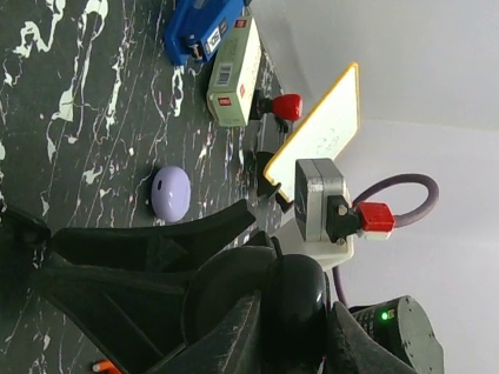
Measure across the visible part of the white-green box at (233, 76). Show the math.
Real size: about 12.5 cm
Opposite edges: (223, 126), (247, 15)
Size in pixels = sqrt((247 - 223)^2 + (126 - 15)^2) = 114 px
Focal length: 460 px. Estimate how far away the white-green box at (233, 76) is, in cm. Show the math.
Distance from the camera = focal length * real size / size in pixels = 460 * 12.5 / 114 = 50.4 cm
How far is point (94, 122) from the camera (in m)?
0.306
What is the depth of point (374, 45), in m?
0.718
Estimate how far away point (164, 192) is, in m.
0.385
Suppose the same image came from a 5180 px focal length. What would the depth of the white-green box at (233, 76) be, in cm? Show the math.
Distance from the camera = focal length * real size / size in pixels = 5180 * 12.5 / 114 = 568.0 cm
